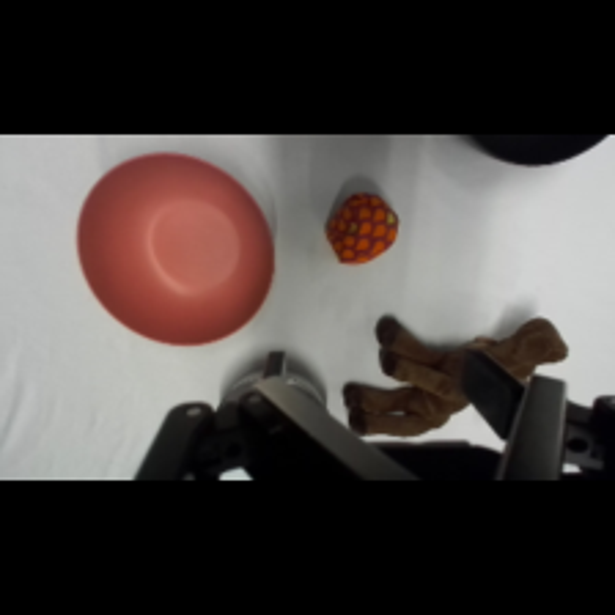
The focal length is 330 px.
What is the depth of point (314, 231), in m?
0.354
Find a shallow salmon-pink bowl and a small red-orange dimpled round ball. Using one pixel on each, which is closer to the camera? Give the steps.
Shallow salmon-pink bowl: at (174, 248), depth ≈ 35.3 cm
Small red-orange dimpled round ball: at (363, 229), depth ≈ 30.9 cm
Depths: 30.9 < 35.3
Closer to the camera: small red-orange dimpled round ball
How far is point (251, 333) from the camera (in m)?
0.390
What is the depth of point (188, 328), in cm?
34.6
